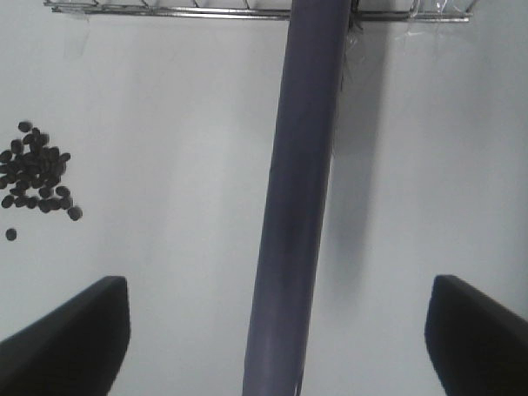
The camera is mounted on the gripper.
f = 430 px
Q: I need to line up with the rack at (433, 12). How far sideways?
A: 4.3 inches to the right
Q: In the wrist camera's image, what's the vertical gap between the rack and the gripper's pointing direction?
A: 3.2 inches up
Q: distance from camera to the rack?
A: 11.7 inches
